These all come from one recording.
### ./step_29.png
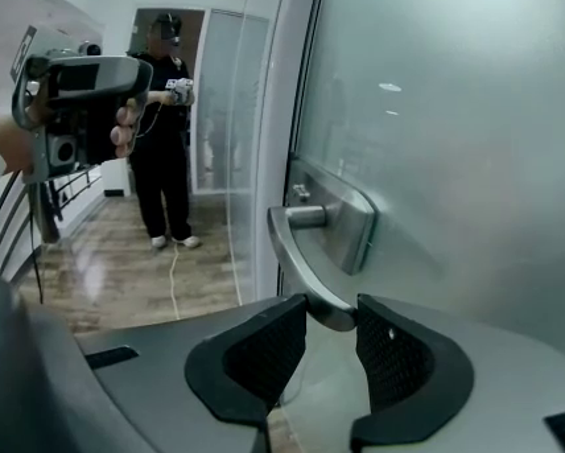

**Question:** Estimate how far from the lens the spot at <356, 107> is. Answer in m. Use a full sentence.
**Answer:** The image puts the spot at <356, 107> at a depth of 0.147m.

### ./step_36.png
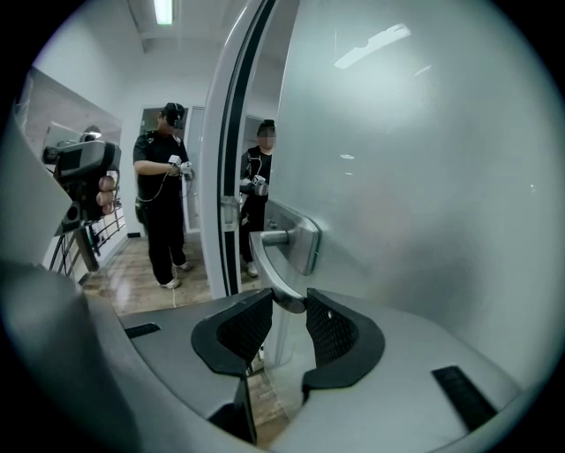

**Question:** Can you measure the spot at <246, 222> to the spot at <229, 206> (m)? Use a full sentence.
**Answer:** The real-world distance between the spot at <246, 222> and the spot at <229, 206> is approximately 0.974m.

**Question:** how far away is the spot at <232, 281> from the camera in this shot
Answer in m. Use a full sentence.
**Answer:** From where the picture was taken, the spot at <232, 281> is about 0.318m away.

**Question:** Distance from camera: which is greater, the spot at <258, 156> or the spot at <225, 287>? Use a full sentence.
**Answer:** Between the spot at <258, 156> and the spot at <225, 287>, the greater distance from the camera belongs to the spot at <258, 156>.

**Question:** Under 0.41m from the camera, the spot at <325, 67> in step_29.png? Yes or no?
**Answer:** Yes

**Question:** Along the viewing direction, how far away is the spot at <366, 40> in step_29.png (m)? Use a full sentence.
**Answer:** The spot at <366, 40> in step_29.png appears at a camera distance of 0.117m.

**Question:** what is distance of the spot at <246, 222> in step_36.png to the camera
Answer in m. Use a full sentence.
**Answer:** Along the camera's viewing axis, the spot at <246, 222> in step_36.png is 1.200m out.

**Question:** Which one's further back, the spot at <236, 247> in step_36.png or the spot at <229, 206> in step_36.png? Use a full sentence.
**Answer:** From the camera's viewpoint, the farther of the spot at <236, 247> in step_36.png and the spot at <229, 206> in step_36.png is the spot at <236, 247> in step_36.png.

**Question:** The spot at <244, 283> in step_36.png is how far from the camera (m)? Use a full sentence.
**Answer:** Along the camera's viewing axis, the spot at <244, 283> in step_36.png is 1.271m out.

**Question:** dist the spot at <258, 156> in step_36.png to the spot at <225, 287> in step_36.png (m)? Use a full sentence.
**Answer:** Between the spot at <258, 156> in step_36.png and the spot at <225, 287> in step_36.png, the distance is 1.133m.

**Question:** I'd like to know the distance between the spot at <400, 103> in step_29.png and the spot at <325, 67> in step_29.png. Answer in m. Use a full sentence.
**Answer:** The Euclidean distance from the spot at <400, 103> in step_29.png to the spot at <325, 67> in step_29.png measures 0.126m.

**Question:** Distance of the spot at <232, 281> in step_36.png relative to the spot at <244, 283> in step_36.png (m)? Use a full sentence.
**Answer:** As the crow flies, the spot at <244, 283> in step_36.png to the spot at <232, 281> in step_36.png is 1.094m.

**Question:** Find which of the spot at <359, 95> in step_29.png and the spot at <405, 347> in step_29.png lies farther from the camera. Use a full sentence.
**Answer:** When the spot at <359, 95> in step_29.png and the spot at <405, 347> in step_29.png are compared by camera distance, the farther is the spot at <359, 95> in step_29.png.

